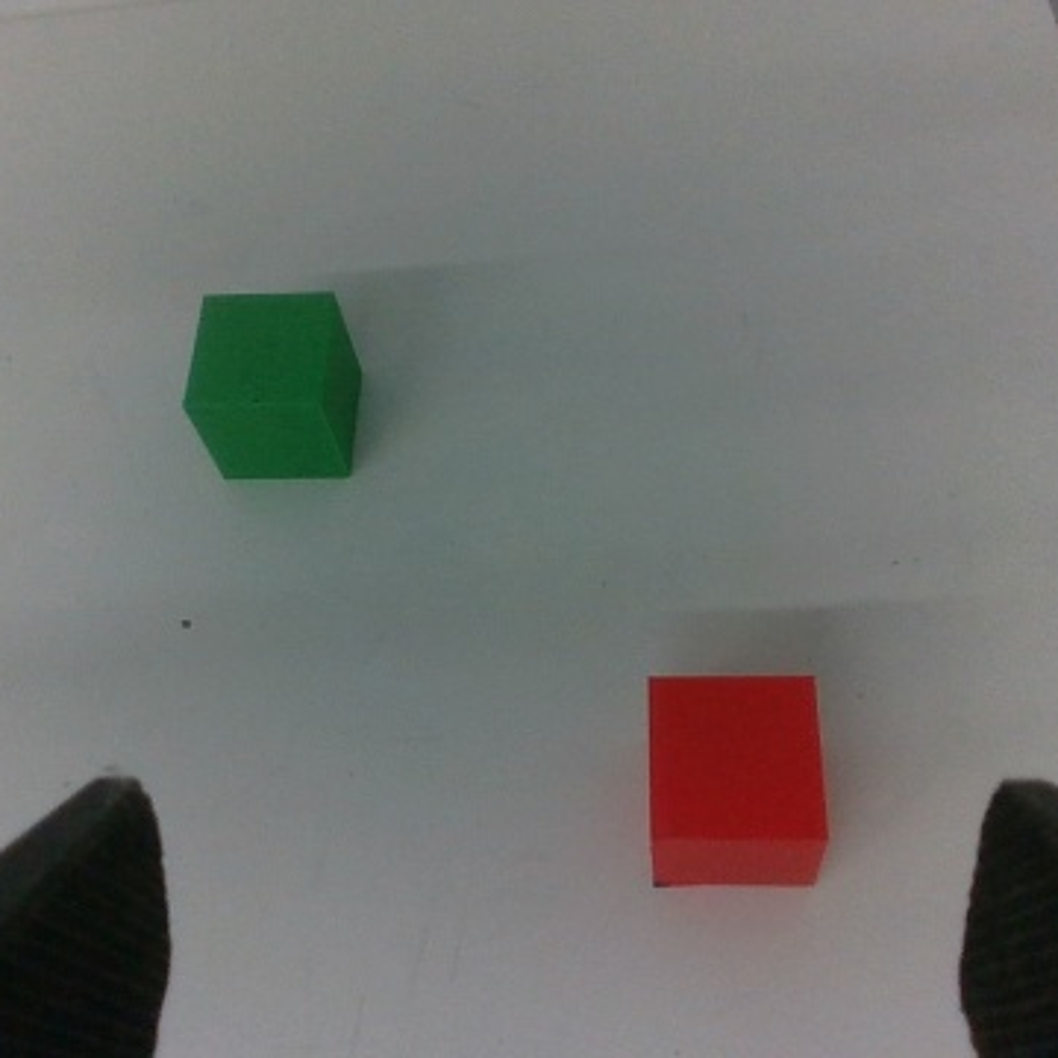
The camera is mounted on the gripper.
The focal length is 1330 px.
[request] will need to grip the green cube at (271, 386), how wide is it
(Unit: centimeters)
[reply] 6.4 cm
[request] Teleop here, how wide is the red cube at (739, 777) so I can set the jaws (centimeters)?
[reply] 4.8 cm
[request] Which is the closer of the two, the green cube at (271, 386) or the red cube at (739, 777)?
[reply] the red cube
